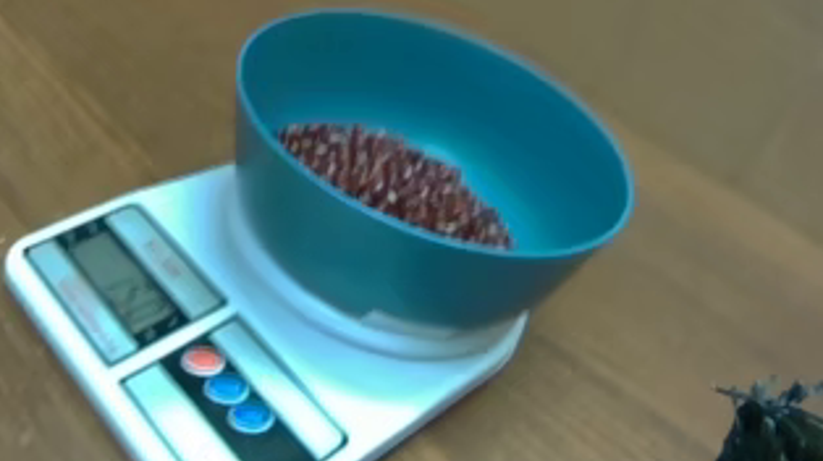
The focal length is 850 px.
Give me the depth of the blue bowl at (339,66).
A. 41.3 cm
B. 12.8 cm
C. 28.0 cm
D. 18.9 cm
A
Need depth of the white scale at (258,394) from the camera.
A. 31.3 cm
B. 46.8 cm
A
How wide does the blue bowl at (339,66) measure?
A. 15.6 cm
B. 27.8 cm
A
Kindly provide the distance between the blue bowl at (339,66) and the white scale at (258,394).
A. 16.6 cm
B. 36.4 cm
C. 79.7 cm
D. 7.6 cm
A
